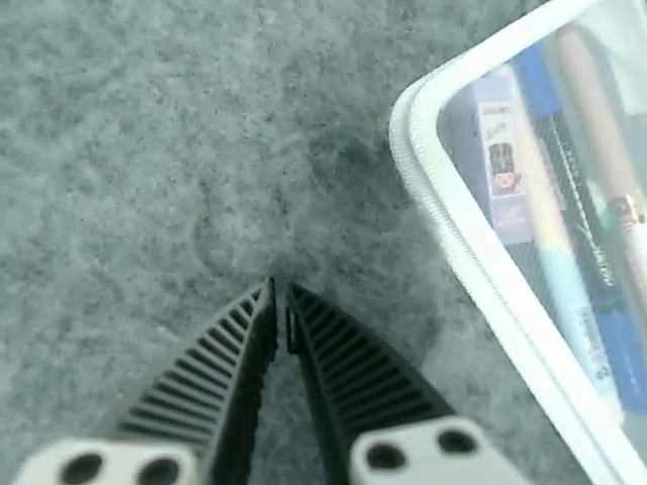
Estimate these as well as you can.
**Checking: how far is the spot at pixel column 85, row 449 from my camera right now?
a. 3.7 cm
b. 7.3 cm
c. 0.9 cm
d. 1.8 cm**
b.

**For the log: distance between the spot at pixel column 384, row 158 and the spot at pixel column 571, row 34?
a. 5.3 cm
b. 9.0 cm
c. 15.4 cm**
b.

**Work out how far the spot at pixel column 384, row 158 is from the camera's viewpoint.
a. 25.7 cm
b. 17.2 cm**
b.

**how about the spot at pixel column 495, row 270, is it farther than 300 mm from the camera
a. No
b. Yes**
a.

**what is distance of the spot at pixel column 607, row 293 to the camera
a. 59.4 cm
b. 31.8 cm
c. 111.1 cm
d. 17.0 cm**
d.

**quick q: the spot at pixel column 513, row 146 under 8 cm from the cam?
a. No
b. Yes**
a.

